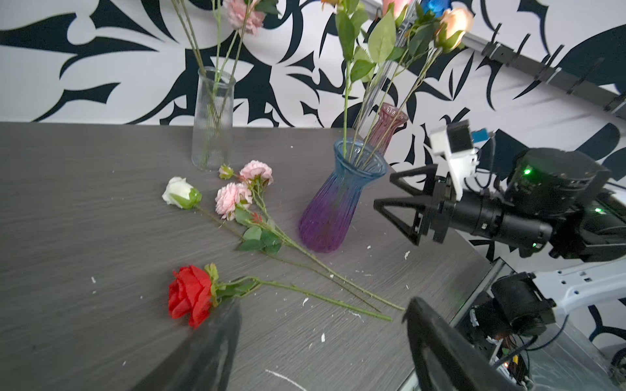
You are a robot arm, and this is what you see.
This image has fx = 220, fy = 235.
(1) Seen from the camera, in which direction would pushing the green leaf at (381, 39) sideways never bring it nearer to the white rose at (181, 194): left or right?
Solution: Right
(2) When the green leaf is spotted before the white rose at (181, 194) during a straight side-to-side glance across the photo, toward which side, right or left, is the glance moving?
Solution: Left
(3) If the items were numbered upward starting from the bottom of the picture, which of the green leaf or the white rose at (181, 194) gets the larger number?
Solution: The green leaf
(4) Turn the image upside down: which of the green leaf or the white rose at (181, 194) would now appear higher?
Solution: The white rose
